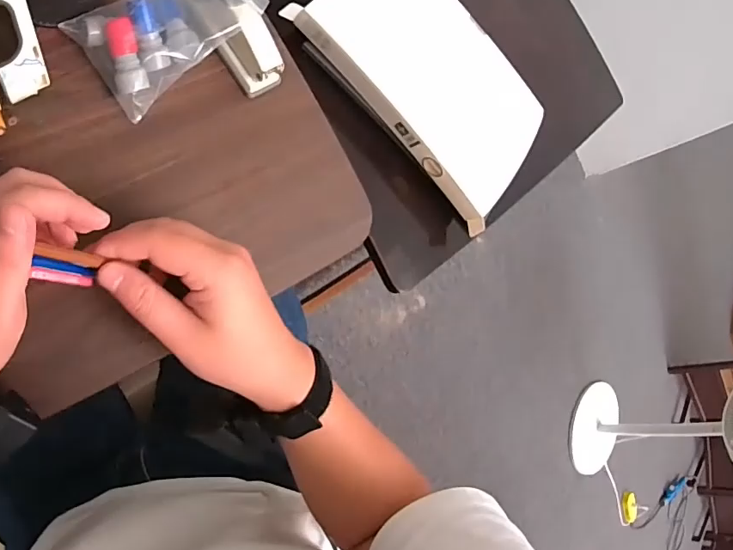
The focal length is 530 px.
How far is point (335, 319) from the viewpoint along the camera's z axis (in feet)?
4.180

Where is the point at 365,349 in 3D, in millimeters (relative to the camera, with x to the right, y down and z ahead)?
(2, 183, 1311)

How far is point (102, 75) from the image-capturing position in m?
0.340

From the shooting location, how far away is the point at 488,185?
0.626 meters

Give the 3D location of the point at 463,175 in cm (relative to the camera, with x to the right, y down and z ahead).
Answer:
(11.8, -11.3, 61.1)

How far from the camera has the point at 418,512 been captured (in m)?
0.381

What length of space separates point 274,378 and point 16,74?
274mm

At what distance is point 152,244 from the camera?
0.942 feet

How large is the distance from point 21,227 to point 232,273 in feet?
0.425

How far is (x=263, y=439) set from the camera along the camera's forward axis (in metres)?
0.349

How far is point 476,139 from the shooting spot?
2.058 feet

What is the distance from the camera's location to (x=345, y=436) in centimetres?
39.3

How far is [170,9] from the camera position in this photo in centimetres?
35.7

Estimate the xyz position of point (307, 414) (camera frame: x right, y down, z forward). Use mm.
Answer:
(-36, 91, 338)
